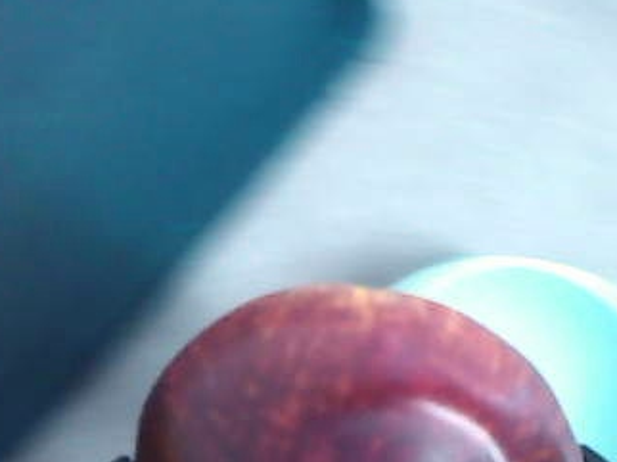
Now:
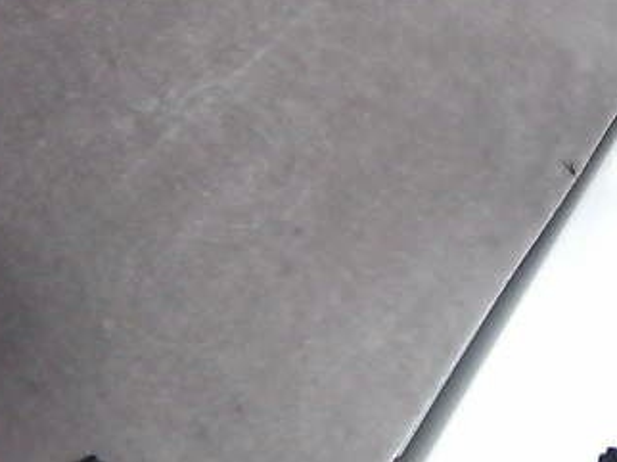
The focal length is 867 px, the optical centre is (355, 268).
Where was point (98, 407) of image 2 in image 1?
out of view
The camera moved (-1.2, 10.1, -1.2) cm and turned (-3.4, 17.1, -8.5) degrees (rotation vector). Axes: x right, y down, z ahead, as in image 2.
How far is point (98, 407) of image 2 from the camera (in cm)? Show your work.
In image 1: out of view, so can't triangulate
Estimated depth ≈ 28.5 cm
